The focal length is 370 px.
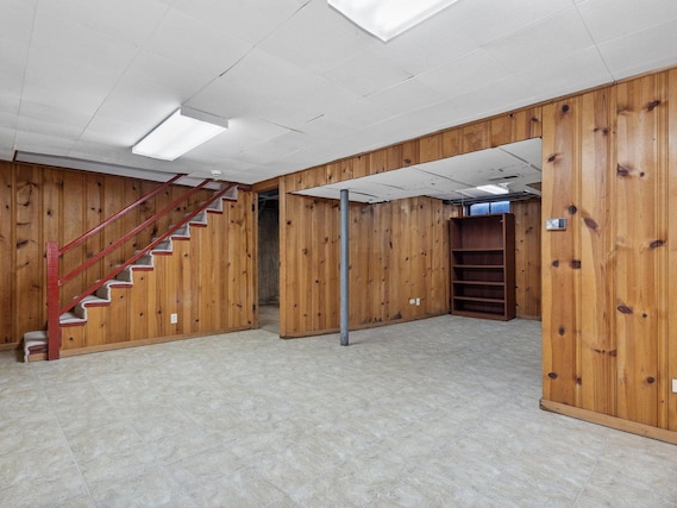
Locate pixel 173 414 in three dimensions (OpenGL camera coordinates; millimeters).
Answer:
(-1158, -1125, -2585)

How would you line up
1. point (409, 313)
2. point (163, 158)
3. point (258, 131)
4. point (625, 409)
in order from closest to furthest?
point (625, 409), point (258, 131), point (163, 158), point (409, 313)

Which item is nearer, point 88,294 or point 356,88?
point 356,88

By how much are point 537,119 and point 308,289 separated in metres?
3.49

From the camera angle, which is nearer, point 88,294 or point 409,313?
point 88,294

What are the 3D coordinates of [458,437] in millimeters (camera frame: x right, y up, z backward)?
(735, -1119, -2226)

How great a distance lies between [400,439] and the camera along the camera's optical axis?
2202 mm

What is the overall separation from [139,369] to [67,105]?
241 centimetres

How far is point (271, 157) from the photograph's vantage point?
13.9 ft

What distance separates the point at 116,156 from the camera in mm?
4179

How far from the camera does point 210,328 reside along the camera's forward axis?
5.35 metres

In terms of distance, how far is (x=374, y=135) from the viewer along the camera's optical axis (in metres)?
3.44

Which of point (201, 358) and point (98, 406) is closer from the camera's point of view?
point (98, 406)

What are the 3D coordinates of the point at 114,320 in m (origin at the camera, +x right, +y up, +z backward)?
(-2.70, -0.80, -4.47)

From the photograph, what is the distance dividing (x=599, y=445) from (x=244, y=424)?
85.1 inches

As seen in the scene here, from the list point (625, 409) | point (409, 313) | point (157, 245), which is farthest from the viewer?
point (409, 313)

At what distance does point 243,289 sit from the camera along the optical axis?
18.7ft

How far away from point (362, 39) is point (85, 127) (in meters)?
2.72

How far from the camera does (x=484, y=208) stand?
7.49 meters

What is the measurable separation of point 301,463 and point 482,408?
4.65 ft

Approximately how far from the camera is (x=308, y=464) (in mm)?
1948

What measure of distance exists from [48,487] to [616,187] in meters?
3.60

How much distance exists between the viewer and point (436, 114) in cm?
294
